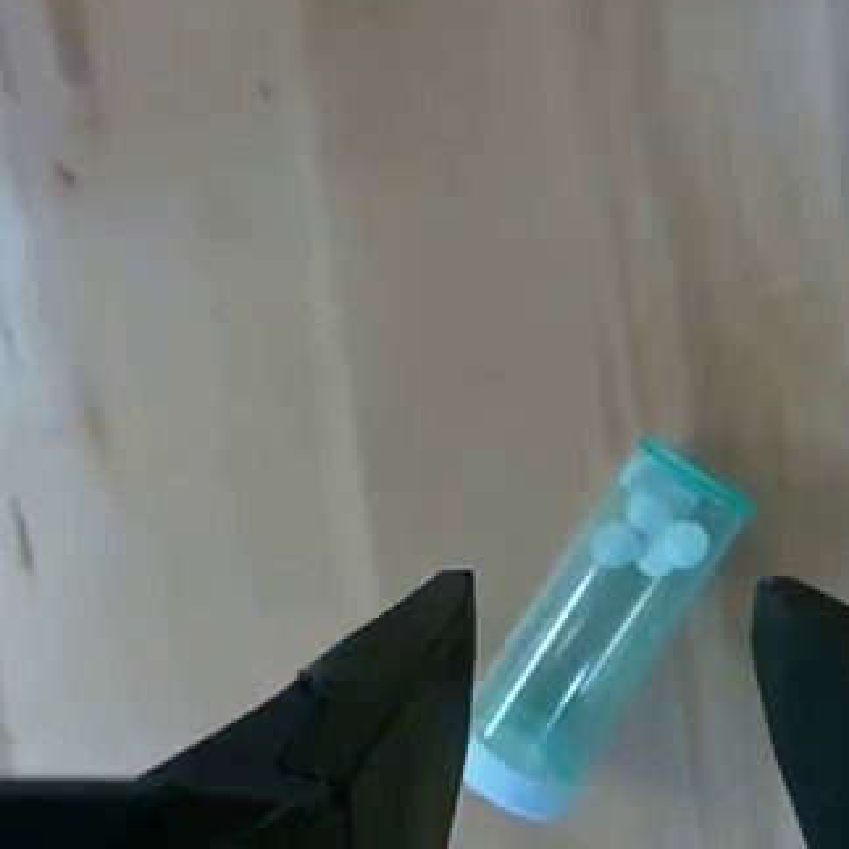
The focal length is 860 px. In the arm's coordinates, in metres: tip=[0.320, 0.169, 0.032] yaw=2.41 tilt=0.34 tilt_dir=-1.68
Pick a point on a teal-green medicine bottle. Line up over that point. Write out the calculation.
Teal-green medicine bottle: at (666, 521)
Going straight down, the gripper lands at: (654, 569)
Error right in the picture ≈ 0.002 m
Error up in the picture ≈ 0.008 m
Picture right, in the arm's axes = (cos(yaw), sin(yaw)) = (cos(2.41), sin(2.41)) = (-0.744, 0.668)
Picture up, in the arm's axes = (-sin(yaw), cos(yaw)) = (-0.668, -0.744)
Move = error right · picture right + error up · picture up = 0.002 · (-0.744, 0.668) + 0.008 · (-0.668, -0.744) = (-0.007, -0.005) m
Goal = tip + move = (0.320, 0.169) + (-0.007, -0.005) = (0.313, 0.164) m
Length of the move = √((-0.007)² + (-0.005)²) = 0.009 m
Lined up to begin with (within 0.02 m)? 0.009 < 0.02, so yes
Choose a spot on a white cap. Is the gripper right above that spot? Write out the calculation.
White cap: at (532, 797)
Going straight down, the gripper lands at: (654, 569)
Error right in the picture ≈ -0.020 m
Error up in the picture ≈ -0.039 m
Picture right, in the arm's axes = (cos(yaw), sin(yaw)) = (cos(2.41), sin(2.41)) = (-0.744, 0.668)
Picture up, in the arm's axes = (-sin(yaw), cos(yaw)) = (-0.668, -0.744)
Move = error right · picture right + error up · picture up = -0.020 · (-0.744, 0.668) + (-0.039) · (-0.668, -0.744) = (0.041, 0.016) m
Goal = tip + move = (0.320, 0.169) + (0.041, 0.016) = (0.361, 0.185) m
Length of the move = √(0.041² + 0.016²) = 0.044 m
Lined up (within 0.02 m)? 0.044 ≥ 0.02, so no
